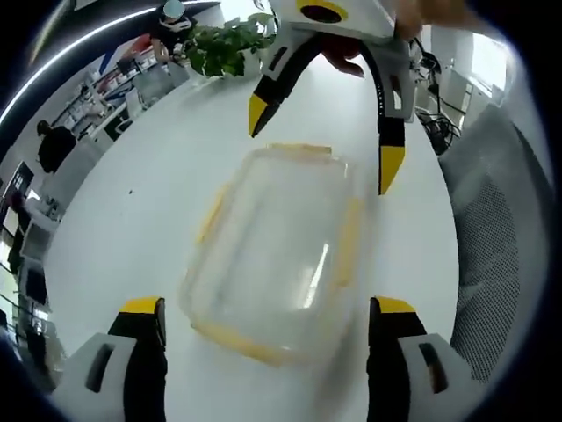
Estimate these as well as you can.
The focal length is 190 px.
Operator: the depth at the surface at column 367, row 161? I need it in centimetres. Round it.
Robot: 25
Operator: Report the depth value at the surface at column 430, row 252. I need it in centimetres. Round it.
Robot: 16
Operator: Do you think the surface at column 268, row 112 or the surface at column 374, row 192 is closer to the camera?
Robot: surface at column 268, row 112
Operator: Distance from the surface at column 374, row 192 to the surface at column 254, row 368? I need it in centimetres. Round it.
Robot: 25
Operator: The surface at column 249, row 159 — depth? I need it in centimetres. Round it.
Robot: 29
Operator: I need the actual distance from the surface at column 249, row 159 to the surface at column 268, row 112, not the on-screen one. I need it in centimetres. Round it.
Robot: 13
